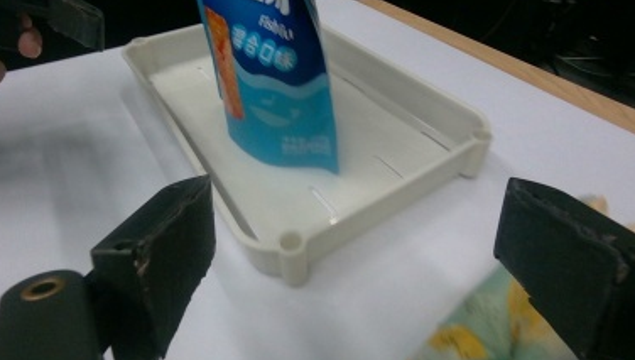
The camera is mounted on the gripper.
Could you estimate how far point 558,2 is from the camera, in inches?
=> 59.3
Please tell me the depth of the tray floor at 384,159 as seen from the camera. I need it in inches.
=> 12.0
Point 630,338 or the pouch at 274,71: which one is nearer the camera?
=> point 630,338
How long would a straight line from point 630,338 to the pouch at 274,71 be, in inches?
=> 8.1
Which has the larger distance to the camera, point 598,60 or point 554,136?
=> point 598,60
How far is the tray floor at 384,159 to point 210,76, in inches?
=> 8.8
